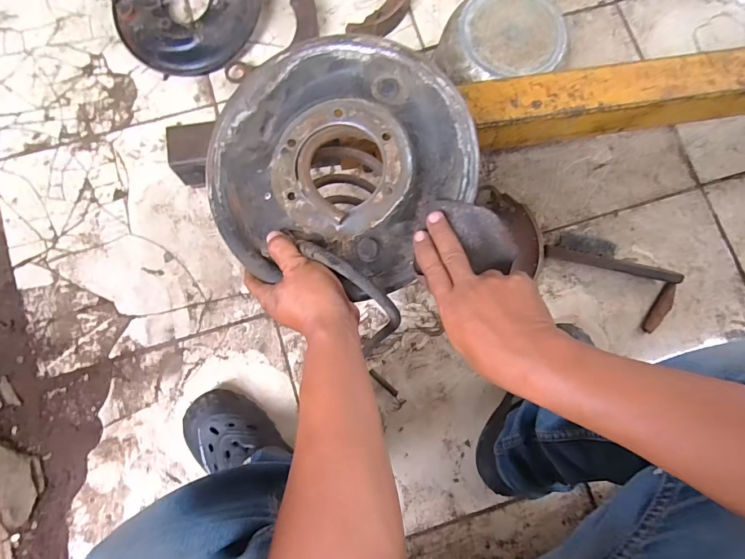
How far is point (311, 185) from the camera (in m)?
0.374
